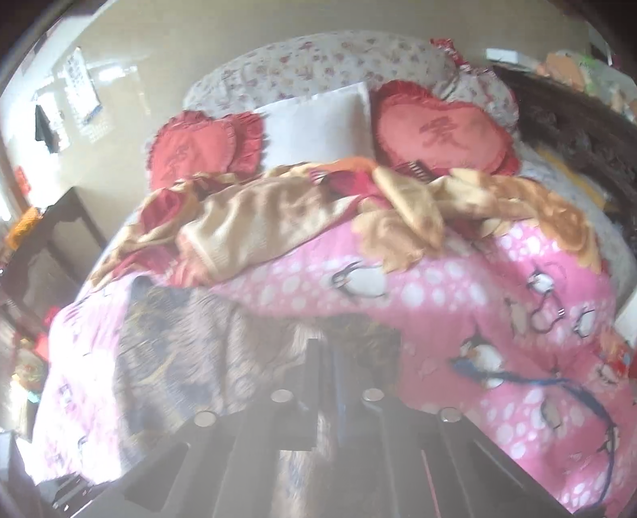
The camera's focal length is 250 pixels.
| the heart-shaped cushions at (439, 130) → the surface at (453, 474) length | 662 mm. |
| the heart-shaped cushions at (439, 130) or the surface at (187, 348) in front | The surface at (187, 348). |
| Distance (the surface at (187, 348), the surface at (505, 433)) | 248 mm. |
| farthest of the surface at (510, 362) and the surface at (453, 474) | The surface at (510, 362). |
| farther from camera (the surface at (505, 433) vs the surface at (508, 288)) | The surface at (508, 288). |
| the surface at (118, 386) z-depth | 123 mm. |
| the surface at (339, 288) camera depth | 211 mm. |
